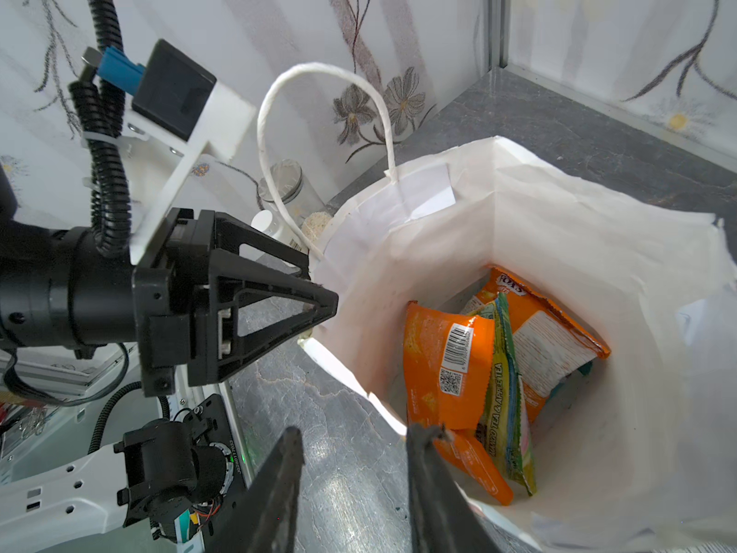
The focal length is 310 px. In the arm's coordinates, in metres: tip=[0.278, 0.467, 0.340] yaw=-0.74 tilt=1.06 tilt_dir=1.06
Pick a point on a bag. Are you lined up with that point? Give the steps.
Bag: at (687, 473)
Where the gripper would land if lowered straight down: (454, 463)
Gap right in the picture ≈ 0.114 m
Gap up in the picture ≈ -0.009 m
Picture right, in the arm's axes = (cos(yaw), sin(yaw)) = (cos(-0.74), sin(-0.74)) = (0.738, -0.674)
Picture up, in the arm's axes = (-sin(yaw), cos(yaw)) = (0.674, 0.738)
Move = gap right × picture right + gap up × picture up = 0.114 × (0.738, -0.674) + (-0.009) × (0.674, 0.738) = (0.078, -0.083) m
Goal = tip + move = (0.278, 0.467) + (0.078, -0.083) = (0.356, 0.384) m
Distance to move = √(0.078² + (-0.083)²) = 0.114 m
Lined up (within 0.02 m)? 0.114 ≥ 0.02, so no
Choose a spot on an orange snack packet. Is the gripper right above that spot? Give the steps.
Orange snack packet: at (447, 342)
Where the gripper would land if lowered straight down: (454, 463)
Gap right in the picture ≈ 0.026 m (as if seen from straight overhead; perspective puts the point's pixel left of the landing spot)
Gap up in the picture ≈ 0.068 m
Picture right, in the arm's axes = (cos(yaw), sin(yaw)) = (cos(-0.74), sin(-0.74)) = (0.738, -0.674)
Picture up, in the arm's axes = (-sin(yaw), cos(yaw)) = (0.674, 0.738)
Move = gap right × picture right + gap up × picture up = 0.026 × (0.738, -0.674) + 0.068 × (0.674, 0.738) = (0.065, 0.033) m
Goal = tip + move = (0.278, 0.467) + (0.065, 0.033) = (0.343, 0.500) m
Distance to move = √(0.065² + 0.033²) = 0.073 m
Lined up (within 0.02 m)? 0.073 ≥ 0.02, so no
